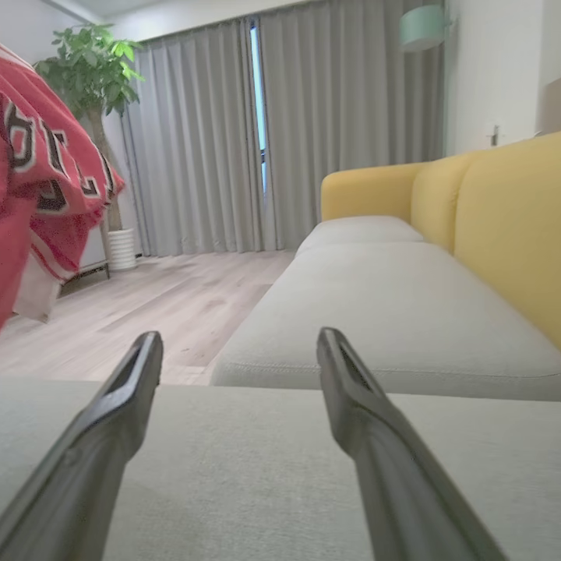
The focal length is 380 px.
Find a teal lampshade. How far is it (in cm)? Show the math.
Position in the image: (423, 24)
Edges: (400, 31), (446, 25)
Size in pixels = sqrt((446 - 400)^2 + (31 - 25)^2) = 46 px
Physical size ≈ 30.2 cm
Distance = focal length * physical size / size in pixels = 380 * 30.2 / 46 = 249.5 cm
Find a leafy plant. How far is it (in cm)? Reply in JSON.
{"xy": [92, 65], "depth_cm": 293.5}
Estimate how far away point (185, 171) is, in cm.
394.6
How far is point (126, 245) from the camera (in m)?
3.527
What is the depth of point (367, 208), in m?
2.676
